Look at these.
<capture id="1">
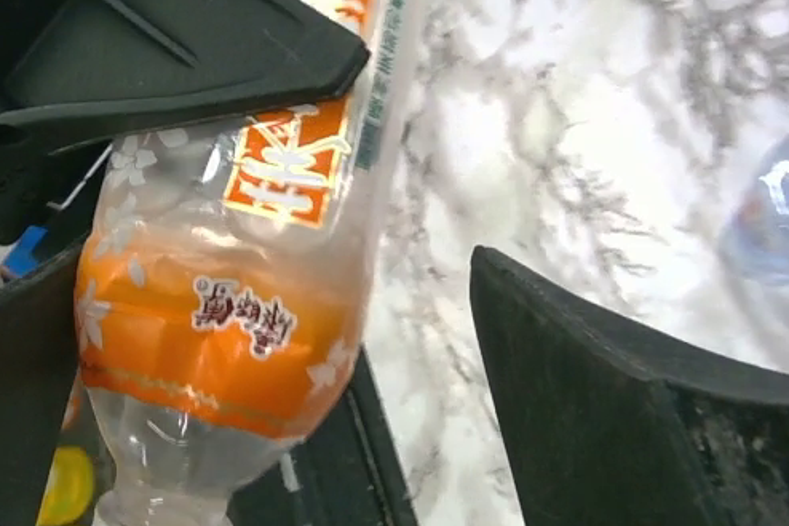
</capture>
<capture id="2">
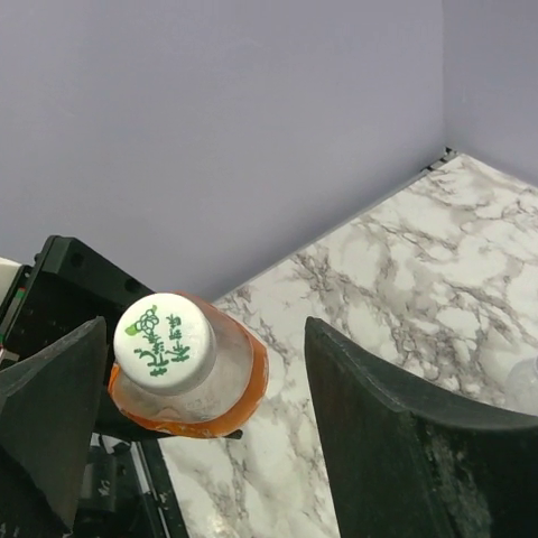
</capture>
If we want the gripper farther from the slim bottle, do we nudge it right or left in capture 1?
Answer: Right
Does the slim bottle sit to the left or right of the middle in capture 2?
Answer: Left
